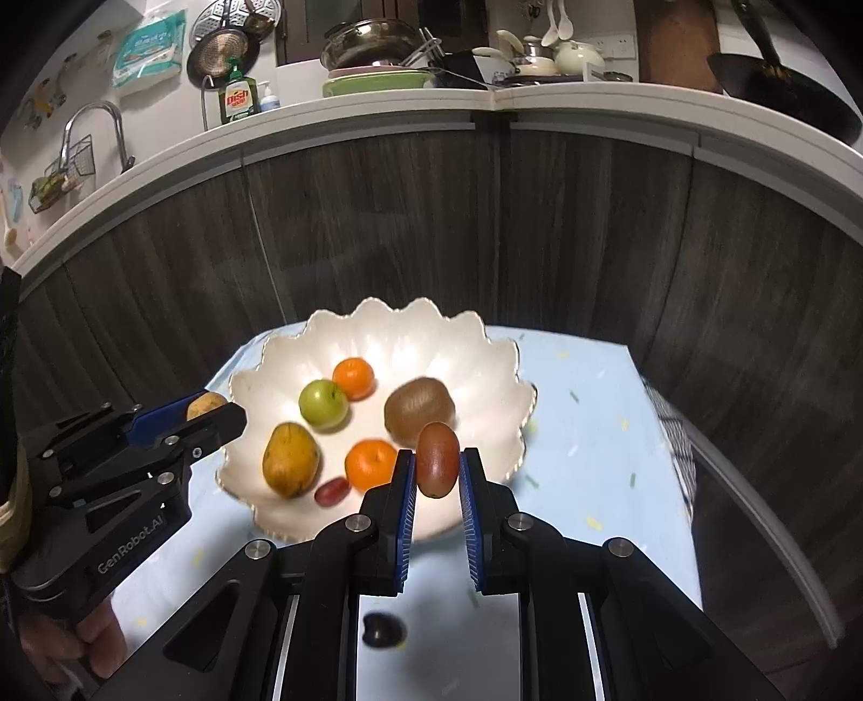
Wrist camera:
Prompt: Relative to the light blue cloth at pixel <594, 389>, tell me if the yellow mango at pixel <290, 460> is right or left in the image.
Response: left

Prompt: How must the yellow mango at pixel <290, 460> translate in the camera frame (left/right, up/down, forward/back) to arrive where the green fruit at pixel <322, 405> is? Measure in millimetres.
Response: 15 mm right / 41 mm up / 45 mm forward

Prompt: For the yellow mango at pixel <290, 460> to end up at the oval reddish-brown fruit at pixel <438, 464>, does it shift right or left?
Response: right

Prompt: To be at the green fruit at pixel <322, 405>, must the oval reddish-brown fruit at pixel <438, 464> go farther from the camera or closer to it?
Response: farther

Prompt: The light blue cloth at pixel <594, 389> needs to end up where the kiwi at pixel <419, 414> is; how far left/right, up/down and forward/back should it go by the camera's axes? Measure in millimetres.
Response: 186 mm left / 16 mm down / 63 mm back

